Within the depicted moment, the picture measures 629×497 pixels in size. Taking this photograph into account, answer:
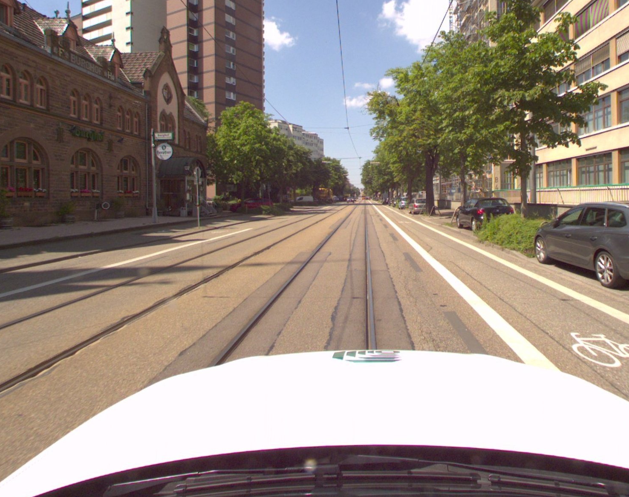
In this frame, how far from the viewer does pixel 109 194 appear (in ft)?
84.1

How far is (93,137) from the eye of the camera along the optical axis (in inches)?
929

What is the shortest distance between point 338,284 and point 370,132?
124 ft

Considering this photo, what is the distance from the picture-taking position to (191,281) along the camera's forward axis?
800 centimetres

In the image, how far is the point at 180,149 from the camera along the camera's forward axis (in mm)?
33495

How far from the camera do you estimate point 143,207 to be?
2928 centimetres

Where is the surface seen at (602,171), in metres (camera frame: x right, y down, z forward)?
(22.39, -5.71, 29.24)

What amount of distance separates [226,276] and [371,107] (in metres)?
23.1

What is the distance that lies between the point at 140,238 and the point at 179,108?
1893cm

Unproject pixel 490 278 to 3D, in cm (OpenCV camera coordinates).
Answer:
(325, 55, 738)

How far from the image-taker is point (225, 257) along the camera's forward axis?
1104cm

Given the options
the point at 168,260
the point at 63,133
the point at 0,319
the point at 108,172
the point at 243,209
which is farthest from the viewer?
the point at 243,209

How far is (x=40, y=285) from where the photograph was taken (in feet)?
27.2

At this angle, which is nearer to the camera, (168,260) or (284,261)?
(284,261)

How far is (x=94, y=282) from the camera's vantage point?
8361mm

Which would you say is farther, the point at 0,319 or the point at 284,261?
the point at 284,261

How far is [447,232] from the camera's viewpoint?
17821 mm

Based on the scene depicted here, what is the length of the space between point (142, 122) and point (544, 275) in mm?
27936

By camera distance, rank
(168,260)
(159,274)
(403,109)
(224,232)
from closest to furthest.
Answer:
(159,274) → (168,260) → (224,232) → (403,109)

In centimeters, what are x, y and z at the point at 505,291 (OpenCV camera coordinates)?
(302, 67, 633)

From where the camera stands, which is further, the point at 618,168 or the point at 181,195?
the point at 181,195

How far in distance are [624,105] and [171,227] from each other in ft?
101

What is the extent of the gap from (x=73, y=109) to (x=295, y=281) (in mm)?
20701
